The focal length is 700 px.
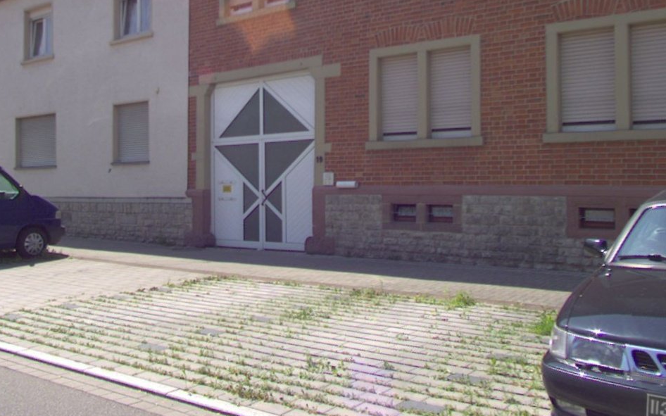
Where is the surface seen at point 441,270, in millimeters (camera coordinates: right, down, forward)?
(1658, 937, 11371)

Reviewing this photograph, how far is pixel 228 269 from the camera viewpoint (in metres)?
11.7

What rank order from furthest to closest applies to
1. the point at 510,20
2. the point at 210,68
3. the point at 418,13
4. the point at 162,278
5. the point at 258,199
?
1. the point at 258,199
2. the point at 210,68
3. the point at 418,13
4. the point at 510,20
5. the point at 162,278

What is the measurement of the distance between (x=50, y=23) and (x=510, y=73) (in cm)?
1399

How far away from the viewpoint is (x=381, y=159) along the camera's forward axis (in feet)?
42.9

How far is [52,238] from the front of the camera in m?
13.5

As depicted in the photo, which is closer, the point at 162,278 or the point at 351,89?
the point at 162,278

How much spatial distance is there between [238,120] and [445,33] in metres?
4.99

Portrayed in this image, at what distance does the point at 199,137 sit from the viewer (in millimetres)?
15621

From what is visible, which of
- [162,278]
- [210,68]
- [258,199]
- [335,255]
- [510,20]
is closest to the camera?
[162,278]

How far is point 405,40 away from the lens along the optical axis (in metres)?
12.8

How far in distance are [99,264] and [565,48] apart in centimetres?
849

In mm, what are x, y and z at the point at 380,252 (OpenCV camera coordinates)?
(832, 782, 13085)

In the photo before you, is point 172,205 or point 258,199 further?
point 258,199

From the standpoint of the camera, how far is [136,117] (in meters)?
17.0

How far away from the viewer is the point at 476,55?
12075mm

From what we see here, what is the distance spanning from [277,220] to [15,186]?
531 cm

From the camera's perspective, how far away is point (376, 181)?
43.2 feet

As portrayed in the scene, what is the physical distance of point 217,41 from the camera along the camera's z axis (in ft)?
50.1

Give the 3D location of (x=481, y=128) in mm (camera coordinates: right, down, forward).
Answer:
(2417, -1294, 12052)

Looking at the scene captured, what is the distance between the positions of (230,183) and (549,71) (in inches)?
276

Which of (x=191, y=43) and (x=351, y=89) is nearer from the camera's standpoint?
(x=351, y=89)

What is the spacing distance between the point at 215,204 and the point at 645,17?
9.03m
